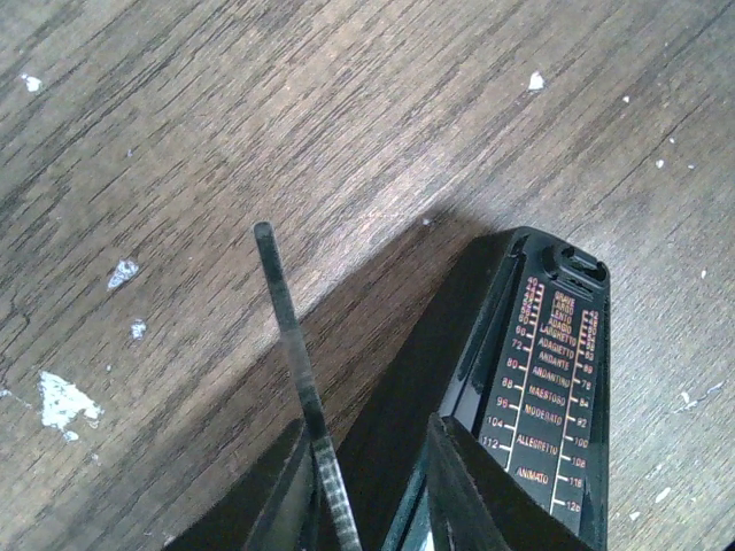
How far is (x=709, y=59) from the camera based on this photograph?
0.519 ft

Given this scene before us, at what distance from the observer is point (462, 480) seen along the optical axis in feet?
0.216

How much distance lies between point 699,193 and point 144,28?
7.66 inches

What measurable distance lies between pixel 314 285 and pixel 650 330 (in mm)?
133

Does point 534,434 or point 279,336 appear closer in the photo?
point 534,434

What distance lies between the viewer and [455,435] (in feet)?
0.264

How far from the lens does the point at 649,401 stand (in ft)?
0.598

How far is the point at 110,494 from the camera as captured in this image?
14.0cm

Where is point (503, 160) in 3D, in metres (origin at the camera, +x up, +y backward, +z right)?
(0.039, -0.148, 0.043)

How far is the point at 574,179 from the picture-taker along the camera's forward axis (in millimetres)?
156

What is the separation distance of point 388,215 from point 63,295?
9.8 cm

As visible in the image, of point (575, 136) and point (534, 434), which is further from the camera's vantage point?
point (575, 136)

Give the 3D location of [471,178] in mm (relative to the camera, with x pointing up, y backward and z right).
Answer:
(33, -147, 32)

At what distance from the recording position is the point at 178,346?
0.137 m

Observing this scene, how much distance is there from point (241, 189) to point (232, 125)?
0.018 meters

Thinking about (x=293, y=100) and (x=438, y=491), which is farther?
(x=293, y=100)

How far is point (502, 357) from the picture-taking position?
0.114 metres
